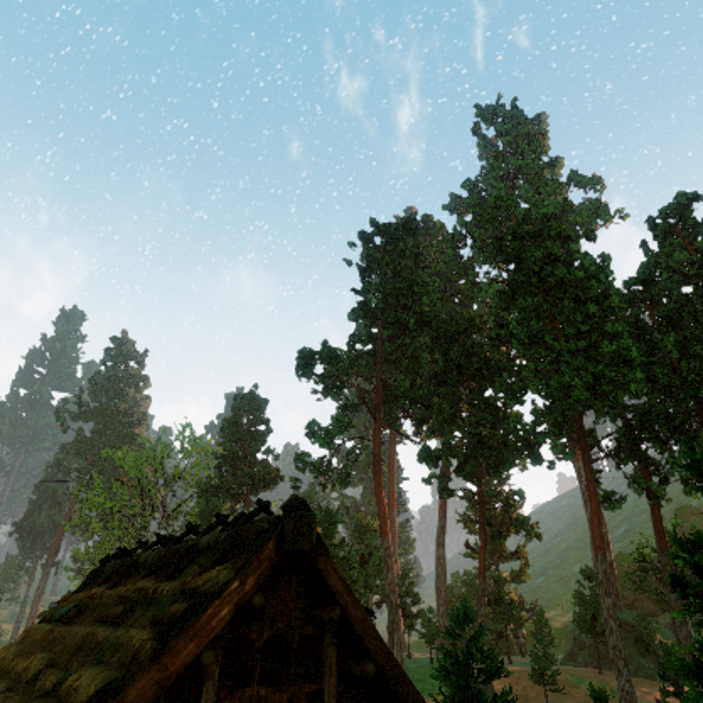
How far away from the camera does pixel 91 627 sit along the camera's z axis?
1090 cm

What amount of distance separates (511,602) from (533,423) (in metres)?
19.0

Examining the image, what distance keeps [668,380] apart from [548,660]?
17.0 metres

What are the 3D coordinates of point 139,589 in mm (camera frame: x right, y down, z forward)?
(-4244, 4705, 11286)

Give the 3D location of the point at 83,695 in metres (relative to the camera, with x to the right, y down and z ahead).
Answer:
(-3.51, 4.47, 7.51)

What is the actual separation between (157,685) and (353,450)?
3644cm

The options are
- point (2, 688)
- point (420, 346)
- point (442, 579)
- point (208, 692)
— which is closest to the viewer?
point (208, 692)

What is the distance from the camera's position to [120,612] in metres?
11.3

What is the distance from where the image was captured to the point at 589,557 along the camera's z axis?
7239 centimetres

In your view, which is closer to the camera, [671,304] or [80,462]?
[671,304]

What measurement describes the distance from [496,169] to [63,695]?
205 feet

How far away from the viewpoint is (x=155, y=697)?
7345 millimetres

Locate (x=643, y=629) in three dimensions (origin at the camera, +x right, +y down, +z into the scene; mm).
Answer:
(20714, 19461, 39697)

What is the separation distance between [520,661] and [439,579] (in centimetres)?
1161

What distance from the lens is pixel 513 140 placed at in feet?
205

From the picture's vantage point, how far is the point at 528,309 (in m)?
34.1

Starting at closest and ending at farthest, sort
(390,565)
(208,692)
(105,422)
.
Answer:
(208,692)
(390,565)
(105,422)

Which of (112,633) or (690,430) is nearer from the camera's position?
(112,633)

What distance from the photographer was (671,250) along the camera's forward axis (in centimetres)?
3849

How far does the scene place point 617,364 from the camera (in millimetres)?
30307

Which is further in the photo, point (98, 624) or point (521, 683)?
point (521, 683)

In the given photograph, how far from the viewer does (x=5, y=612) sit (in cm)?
8326

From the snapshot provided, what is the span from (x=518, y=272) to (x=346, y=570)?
85.7ft
